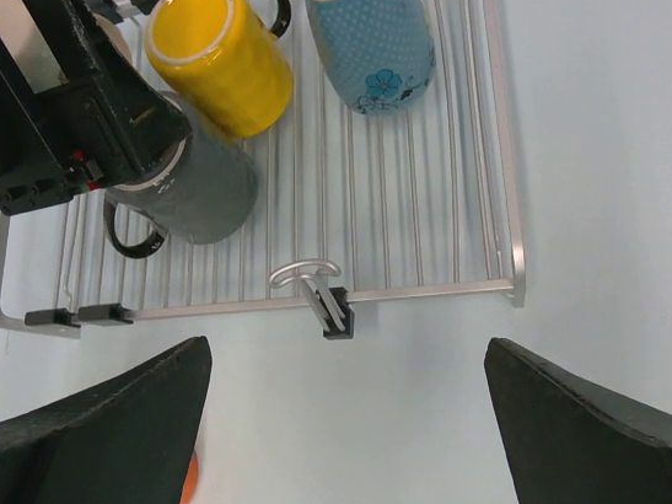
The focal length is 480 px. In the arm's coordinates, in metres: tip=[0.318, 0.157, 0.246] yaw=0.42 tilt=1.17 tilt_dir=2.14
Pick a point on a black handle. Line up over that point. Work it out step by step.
Black handle: at (152, 242)
Where the gripper would land: (449, 389)
Gap right in the picture ~ -0.224 m
Gap up in the picture ~ 0.117 m
Picture right, in the arm's axes = (cos(yaw), sin(yaw)) = (cos(0.42), sin(0.42)) = (0.913, 0.408)
Picture up, in the arm's axes = (-sin(yaw), cos(yaw)) = (-0.408, 0.913)
Move = gap right * picture right + gap up * picture up = -0.224 * (0.913, 0.408) + 0.117 * (-0.408, 0.913) = (-0.252, 0.015) m
New position = tip + move = (0.318, 0.157) + (-0.252, 0.015) = (0.066, 0.172) m
Distance to move = sqrt((-0.252)**2 + 0.015**2) = 0.252 m
Already lined up (within 0.02 m)? 0.252 >= 0.02, so no
